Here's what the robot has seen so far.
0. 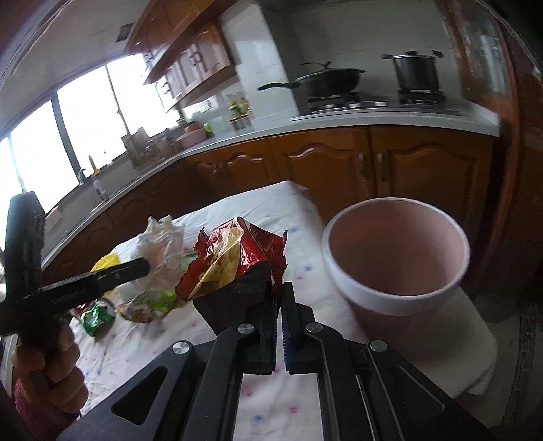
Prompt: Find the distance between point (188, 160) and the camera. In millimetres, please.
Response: 1422 millimetres

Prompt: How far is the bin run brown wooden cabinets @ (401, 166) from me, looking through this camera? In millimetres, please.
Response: 610 millimetres

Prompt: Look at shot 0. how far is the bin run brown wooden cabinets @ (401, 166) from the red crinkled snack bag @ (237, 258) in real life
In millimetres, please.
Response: 716 millimetres

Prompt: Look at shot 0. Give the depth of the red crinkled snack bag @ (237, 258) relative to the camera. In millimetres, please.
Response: 119 millimetres

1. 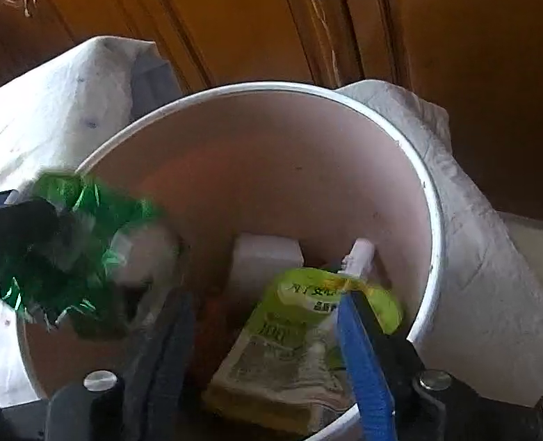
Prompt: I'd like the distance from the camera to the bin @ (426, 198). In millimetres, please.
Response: 161 millimetres

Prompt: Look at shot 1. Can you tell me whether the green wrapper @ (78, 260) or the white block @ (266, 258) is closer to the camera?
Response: The green wrapper

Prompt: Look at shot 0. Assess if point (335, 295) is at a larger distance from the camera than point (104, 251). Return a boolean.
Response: False

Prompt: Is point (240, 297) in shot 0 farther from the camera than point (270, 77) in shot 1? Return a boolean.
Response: False

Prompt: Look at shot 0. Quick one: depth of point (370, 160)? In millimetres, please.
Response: 672 millimetres

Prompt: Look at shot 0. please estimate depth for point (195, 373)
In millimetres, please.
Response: 61 millimetres

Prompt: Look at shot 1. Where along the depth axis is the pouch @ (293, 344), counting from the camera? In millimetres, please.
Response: 238 millimetres

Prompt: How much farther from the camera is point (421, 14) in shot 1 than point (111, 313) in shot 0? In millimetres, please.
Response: 254 millimetres

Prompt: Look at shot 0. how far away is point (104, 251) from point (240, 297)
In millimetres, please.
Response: 1525 millimetres

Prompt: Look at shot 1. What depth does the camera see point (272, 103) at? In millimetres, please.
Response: 237 millimetres

